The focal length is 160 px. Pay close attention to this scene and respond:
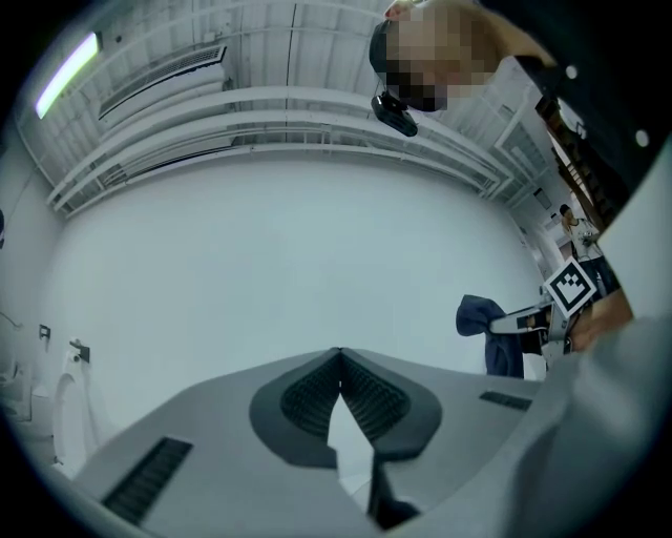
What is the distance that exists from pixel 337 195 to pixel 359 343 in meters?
0.828

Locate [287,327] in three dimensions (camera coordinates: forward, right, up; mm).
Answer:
(563, -184, -215)

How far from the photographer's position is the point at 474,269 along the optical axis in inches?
35.25

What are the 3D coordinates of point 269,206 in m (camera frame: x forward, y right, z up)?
(0.803, -0.368, 0.352)

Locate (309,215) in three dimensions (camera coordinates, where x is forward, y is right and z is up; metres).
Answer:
(0.818, -0.144, 0.291)

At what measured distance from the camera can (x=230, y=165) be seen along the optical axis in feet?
3.047

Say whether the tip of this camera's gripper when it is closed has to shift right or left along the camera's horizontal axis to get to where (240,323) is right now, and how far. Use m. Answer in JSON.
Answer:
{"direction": "left", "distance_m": 0.369}

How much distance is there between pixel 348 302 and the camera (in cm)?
64.9

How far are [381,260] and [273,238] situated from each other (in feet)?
1.771

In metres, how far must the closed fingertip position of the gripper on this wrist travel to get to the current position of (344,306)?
0.539

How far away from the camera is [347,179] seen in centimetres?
103.5

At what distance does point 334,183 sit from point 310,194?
21.5 centimetres

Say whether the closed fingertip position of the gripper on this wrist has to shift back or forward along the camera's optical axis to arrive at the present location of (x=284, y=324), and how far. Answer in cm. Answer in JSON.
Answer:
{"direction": "forward", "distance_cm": 45.5}

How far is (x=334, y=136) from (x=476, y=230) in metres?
1.442

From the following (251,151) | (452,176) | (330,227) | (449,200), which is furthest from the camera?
(452,176)

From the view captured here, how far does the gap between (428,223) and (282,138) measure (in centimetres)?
133.4

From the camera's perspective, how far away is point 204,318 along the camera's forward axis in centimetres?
50.7

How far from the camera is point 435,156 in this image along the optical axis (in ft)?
3.965

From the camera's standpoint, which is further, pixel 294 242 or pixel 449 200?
pixel 449 200

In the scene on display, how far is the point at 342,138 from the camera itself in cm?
107.5

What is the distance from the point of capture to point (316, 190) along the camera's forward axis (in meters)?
0.922

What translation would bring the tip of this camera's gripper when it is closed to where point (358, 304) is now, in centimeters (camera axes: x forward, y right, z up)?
(54.3, 8.6, -9.0)

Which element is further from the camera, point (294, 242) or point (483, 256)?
point (483, 256)

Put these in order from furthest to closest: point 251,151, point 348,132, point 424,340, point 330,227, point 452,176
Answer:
point 452,176, point 348,132, point 251,151, point 330,227, point 424,340

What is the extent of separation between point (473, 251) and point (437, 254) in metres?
0.429

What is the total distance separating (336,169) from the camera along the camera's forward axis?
1.071 meters
